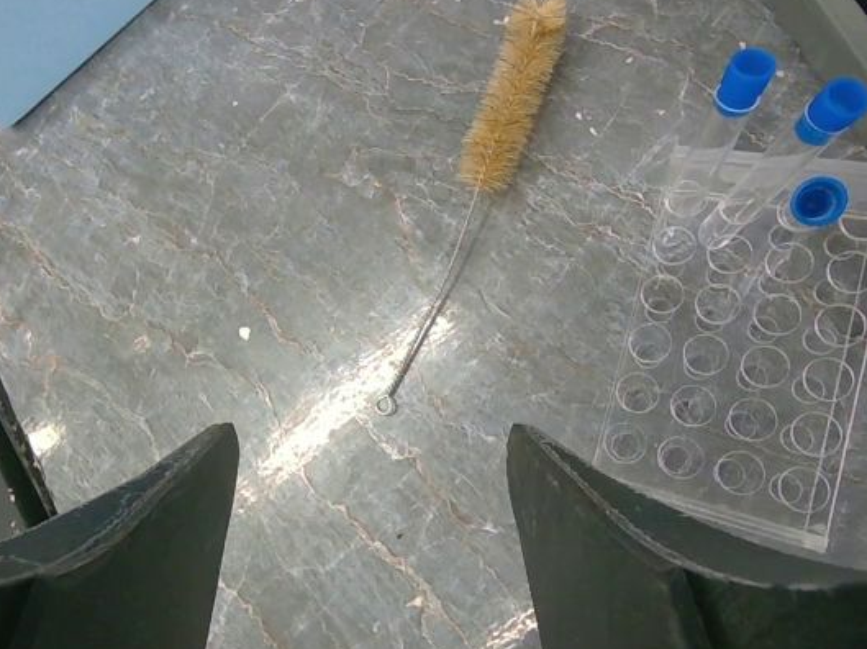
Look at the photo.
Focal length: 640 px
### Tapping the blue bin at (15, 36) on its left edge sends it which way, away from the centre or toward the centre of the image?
toward the centre

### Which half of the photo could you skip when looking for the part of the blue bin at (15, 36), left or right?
right

